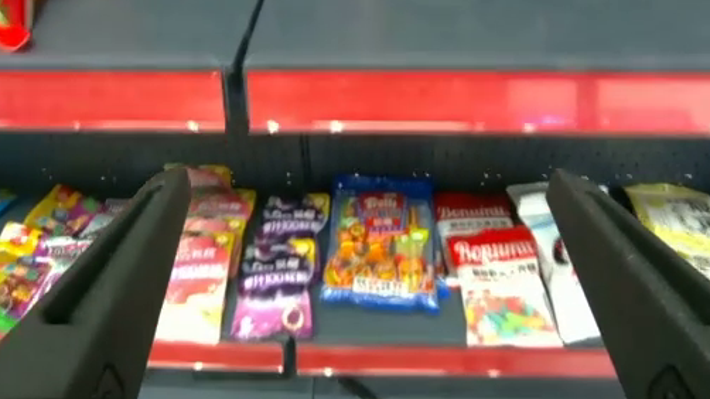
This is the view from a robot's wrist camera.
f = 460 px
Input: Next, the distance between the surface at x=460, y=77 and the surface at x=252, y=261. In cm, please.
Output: 45.2
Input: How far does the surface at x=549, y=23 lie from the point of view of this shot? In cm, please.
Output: 35.0
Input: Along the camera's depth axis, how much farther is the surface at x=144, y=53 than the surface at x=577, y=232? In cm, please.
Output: 20.5
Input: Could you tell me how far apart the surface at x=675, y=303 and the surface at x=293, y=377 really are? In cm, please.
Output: 93.5
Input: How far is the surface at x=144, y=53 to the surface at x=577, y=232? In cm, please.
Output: 30.9
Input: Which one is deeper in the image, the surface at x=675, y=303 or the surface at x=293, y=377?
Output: surface at x=293, y=377
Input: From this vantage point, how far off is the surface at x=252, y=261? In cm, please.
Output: 66.3
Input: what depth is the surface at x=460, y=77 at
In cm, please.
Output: 30.6
